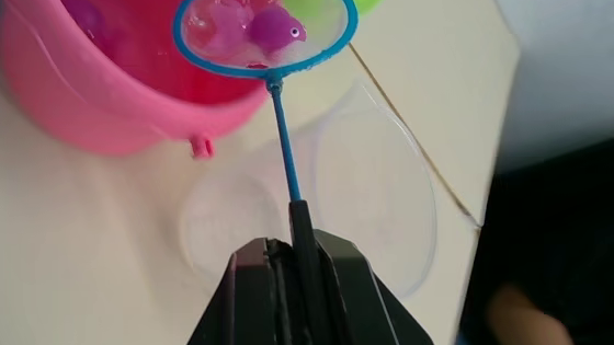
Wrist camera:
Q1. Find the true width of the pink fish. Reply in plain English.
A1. Roughly 0.020 m.

